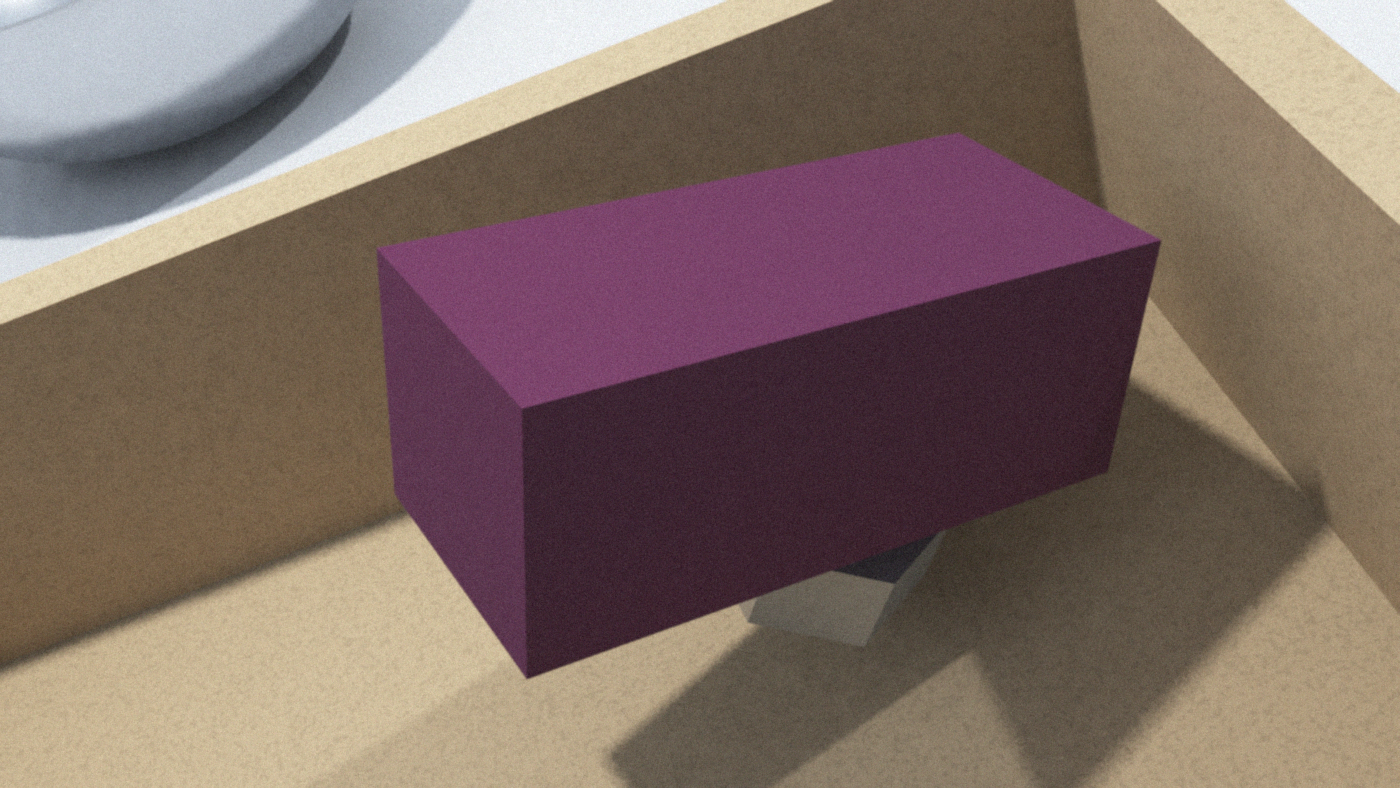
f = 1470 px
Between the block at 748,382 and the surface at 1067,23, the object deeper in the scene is the surface at 1067,23.
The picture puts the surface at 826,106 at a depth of 26.1 cm.
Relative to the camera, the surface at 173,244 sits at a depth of 25.4 cm.
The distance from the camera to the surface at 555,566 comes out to 17.2 cm.
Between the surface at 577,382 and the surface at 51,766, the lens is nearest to the surface at 577,382.
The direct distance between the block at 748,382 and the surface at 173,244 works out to 12.8 cm.
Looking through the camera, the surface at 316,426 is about 28.0 cm away.
